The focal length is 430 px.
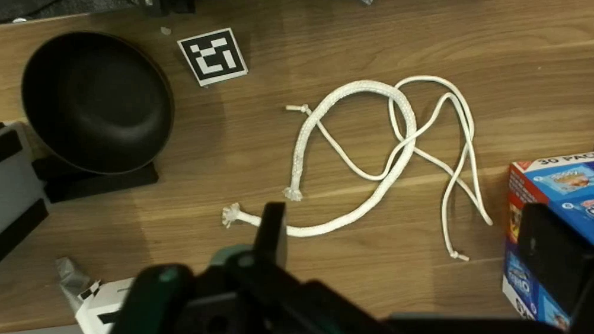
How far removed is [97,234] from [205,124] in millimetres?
251

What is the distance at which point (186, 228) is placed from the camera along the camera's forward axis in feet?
2.219

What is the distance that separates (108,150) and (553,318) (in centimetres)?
62.3

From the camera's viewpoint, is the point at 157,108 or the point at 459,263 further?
the point at 459,263

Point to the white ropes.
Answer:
[407,142]

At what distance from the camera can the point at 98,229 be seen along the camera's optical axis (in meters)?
0.675

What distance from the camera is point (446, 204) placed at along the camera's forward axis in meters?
0.645

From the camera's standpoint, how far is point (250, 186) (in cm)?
64.2

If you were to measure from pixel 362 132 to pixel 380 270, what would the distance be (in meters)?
0.245

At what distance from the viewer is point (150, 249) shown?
694 millimetres

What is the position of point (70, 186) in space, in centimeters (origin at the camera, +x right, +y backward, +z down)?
(-31.4, -62.6, 2.6)

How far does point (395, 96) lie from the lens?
1.852ft

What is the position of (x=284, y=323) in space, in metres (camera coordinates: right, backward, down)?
(-0.002, -0.092, 0.033)

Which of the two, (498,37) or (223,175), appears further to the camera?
(223,175)

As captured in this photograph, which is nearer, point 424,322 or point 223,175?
point 424,322

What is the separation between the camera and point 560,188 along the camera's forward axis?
1.731ft

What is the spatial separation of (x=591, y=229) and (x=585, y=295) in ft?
1.429

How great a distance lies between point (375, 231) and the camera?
0.673 meters
